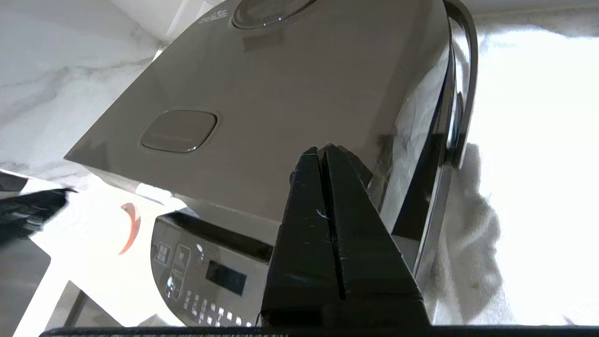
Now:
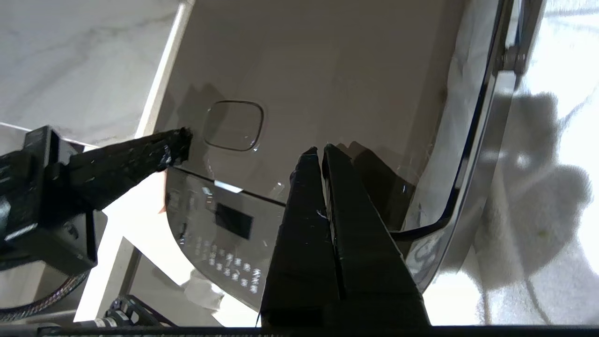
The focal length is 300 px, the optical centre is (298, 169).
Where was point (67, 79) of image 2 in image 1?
[31, 114]
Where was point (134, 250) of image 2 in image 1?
[79, 294]
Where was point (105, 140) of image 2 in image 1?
[63, 177]
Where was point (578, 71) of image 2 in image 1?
[495, 158]
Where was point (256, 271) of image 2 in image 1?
[247, 324]
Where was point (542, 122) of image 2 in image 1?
[472, 196]
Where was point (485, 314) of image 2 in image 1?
out of view
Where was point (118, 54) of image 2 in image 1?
[90, 93]
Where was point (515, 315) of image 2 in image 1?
out of view
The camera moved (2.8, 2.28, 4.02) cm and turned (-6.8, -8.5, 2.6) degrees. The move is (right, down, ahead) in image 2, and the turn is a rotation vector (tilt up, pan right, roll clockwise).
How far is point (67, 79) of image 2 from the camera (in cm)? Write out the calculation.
Match in image 1: (31, 114)
Lens distortion: small
Without the rotation = (31, 114) rotated by (6.8, 8.5, -2.6) degrees = (94, 95)
Disparity in x = 94 - 67 = 27 px
Pixels from centre = 94 - 298 = -204 px
Depth = (focal length * move right - pixels from centre * move ahead) / disparity = (300 * 2.8 - (-204) * 4.02) / 27 = (840 - (-820.08)) / 27 = 1660.08 / 27 = 61.5 cm
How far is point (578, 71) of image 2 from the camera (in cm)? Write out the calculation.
Match in image 1: (495, 158)
Lens distortion: too large to triangulate
Depth by eye: about 25.4 cm
